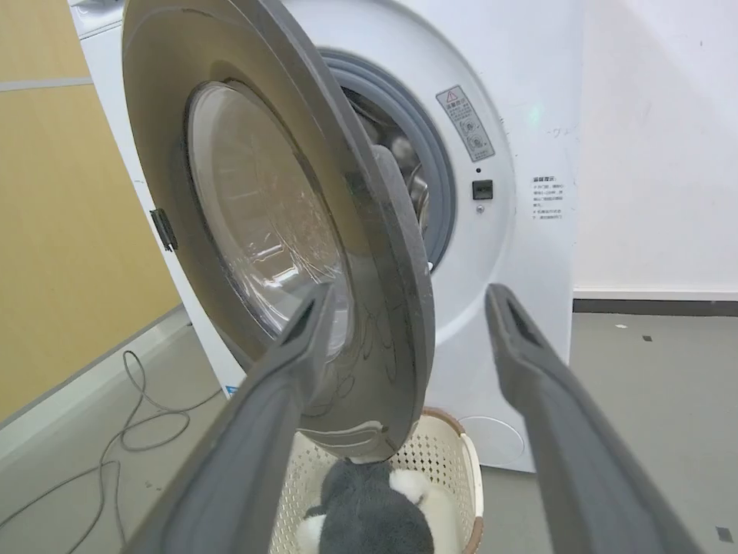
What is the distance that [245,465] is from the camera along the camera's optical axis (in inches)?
2.50

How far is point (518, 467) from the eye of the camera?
22.57 inches

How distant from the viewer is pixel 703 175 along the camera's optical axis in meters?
0.713

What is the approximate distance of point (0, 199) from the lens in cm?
87.0

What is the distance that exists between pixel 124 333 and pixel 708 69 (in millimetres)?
1554

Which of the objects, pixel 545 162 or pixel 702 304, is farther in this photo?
pixel 702 304

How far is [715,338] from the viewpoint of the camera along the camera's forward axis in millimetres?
765

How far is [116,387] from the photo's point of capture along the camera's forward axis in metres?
1.086

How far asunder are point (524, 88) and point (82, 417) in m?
1.209

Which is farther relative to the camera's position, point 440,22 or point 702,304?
point 702,304

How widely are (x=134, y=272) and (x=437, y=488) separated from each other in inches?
41.13

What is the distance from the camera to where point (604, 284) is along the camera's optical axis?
0.887 m

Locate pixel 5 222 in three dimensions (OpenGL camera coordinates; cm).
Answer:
(-81.8, 12.2, -88.0)

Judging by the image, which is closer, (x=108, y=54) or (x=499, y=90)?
(x=499, y=90)

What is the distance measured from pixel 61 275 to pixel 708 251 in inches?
61.38

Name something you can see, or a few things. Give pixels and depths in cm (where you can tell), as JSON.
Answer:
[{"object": "cream perforated basket", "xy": [462, 462]}, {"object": "white washing machine", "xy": [520, 255], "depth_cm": 41.2}]

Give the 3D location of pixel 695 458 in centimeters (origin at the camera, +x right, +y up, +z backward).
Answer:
(53.3, -29.8, -55.2)

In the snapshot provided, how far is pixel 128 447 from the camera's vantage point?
2.823 ft
